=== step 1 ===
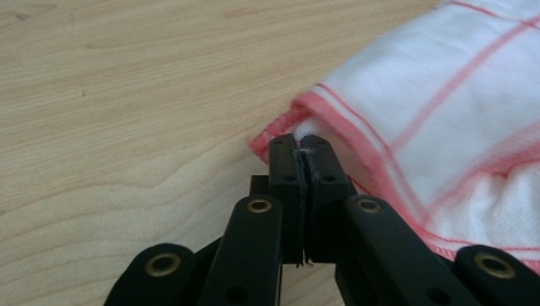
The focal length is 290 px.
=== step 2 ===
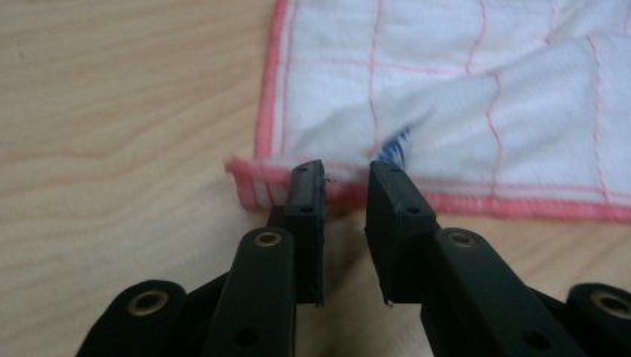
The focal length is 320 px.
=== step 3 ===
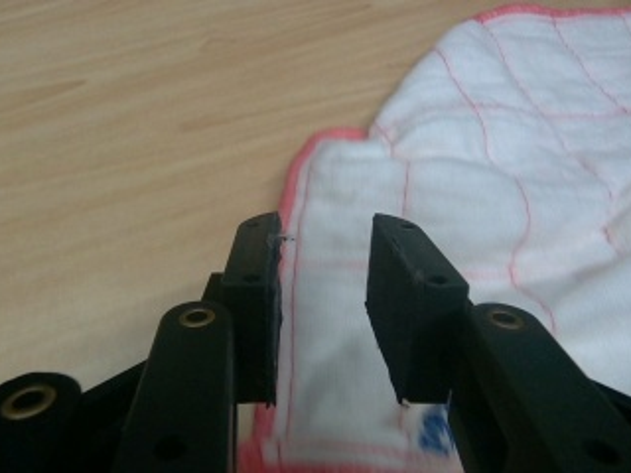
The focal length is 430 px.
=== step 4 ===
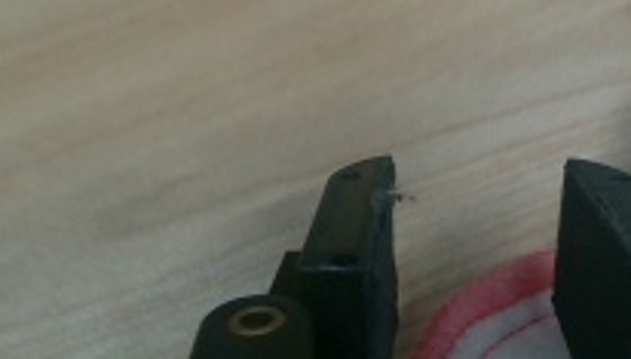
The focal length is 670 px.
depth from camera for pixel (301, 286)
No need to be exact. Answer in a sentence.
The depth is 8 cm.

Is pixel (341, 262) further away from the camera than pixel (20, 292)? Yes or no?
no

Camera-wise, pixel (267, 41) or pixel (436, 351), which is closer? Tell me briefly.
Going with pixel (436, 351).

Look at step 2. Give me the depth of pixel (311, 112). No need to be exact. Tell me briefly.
Around 14 cm.

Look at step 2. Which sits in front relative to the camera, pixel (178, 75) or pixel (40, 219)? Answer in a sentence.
Pixel (40, 219) sits closer.

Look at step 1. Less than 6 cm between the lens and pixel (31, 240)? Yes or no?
no

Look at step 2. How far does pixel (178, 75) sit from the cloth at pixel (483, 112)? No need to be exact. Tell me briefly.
14 cm or so.

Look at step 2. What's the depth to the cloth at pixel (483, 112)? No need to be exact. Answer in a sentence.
I'd estimate 14 cm.

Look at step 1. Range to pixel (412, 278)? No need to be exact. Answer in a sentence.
I'd estimate 5 cm.

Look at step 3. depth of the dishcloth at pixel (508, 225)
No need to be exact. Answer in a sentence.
That's 18 cm.

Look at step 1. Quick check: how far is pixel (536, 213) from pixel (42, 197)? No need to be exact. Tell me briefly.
Just about 21 cm.

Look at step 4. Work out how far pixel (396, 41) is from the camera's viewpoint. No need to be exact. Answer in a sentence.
It's 14 cm away.

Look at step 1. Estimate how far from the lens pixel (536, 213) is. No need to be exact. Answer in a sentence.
That's 11 cm.

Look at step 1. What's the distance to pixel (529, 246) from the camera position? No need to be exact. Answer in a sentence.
I'd say 10 cm.

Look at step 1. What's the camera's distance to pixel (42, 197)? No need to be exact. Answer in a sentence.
It's roughly 13 cm from the lens.

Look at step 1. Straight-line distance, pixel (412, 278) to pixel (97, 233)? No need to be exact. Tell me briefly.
Somewhere around 13 cm.

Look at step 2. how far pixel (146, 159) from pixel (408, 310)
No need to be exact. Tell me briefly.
Somewhere around 11 cm.

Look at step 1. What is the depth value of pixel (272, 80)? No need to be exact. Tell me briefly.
Maybe 17 cm.

